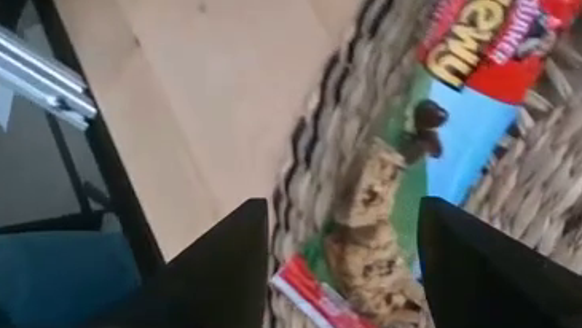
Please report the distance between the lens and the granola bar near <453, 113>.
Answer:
Estimated at 0.130 m.
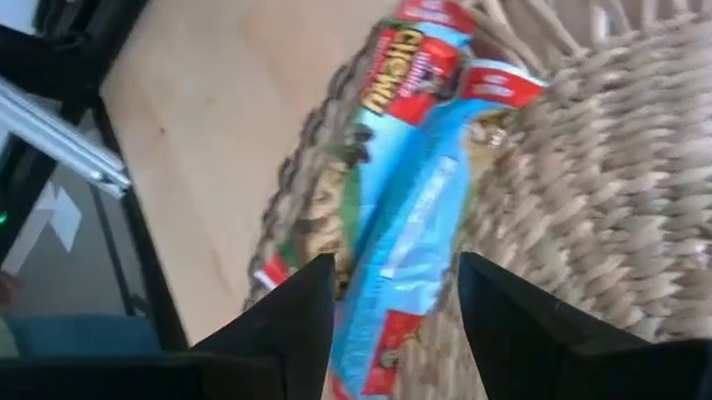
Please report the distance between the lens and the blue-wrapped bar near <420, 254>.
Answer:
Estimated at 0.135 m.
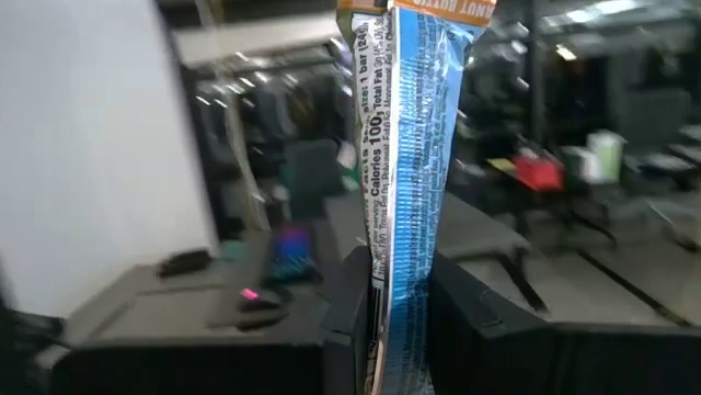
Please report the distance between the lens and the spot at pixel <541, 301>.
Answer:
Estimated at 2.229 m.
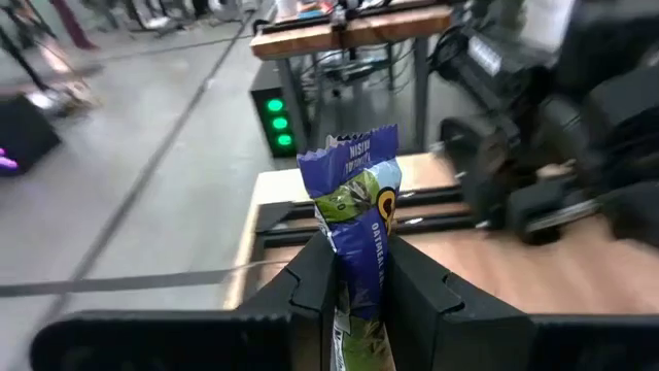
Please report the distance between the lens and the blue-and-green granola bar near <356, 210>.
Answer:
Estimated at 0.082 m.
